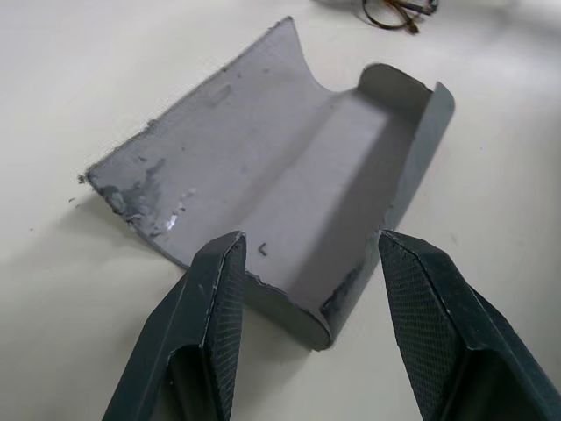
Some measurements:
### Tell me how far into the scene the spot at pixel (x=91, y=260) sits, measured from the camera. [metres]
0.150 metres

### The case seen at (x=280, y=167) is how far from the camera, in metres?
0.184 metres

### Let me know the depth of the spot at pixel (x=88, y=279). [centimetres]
14.5 centimetres

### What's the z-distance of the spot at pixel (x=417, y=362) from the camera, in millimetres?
76 millimetres

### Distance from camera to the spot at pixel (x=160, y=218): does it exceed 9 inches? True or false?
false

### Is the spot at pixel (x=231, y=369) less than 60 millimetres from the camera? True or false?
false

